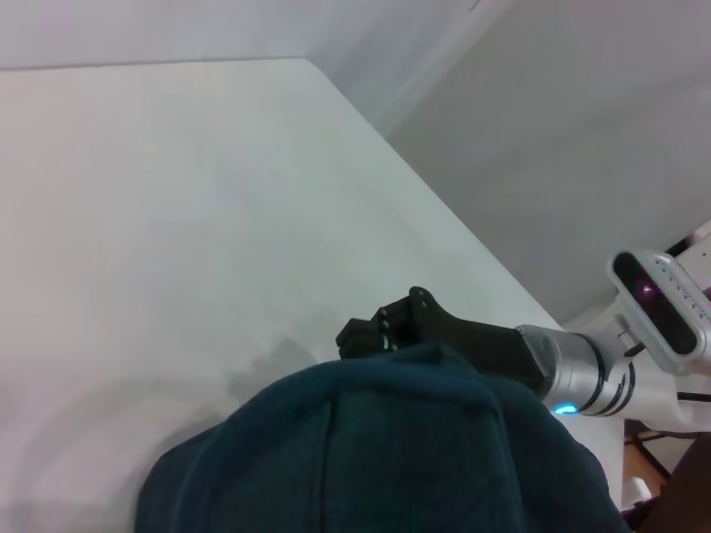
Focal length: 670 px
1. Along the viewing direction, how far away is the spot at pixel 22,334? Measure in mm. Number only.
345
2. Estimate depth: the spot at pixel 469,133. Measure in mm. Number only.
1602
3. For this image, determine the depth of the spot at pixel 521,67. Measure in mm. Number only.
1507
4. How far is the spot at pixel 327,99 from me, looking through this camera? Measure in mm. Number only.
807
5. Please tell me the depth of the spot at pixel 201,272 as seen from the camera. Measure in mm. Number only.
468
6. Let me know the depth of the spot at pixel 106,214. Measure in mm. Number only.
437
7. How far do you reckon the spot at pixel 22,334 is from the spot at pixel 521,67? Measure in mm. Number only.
1372
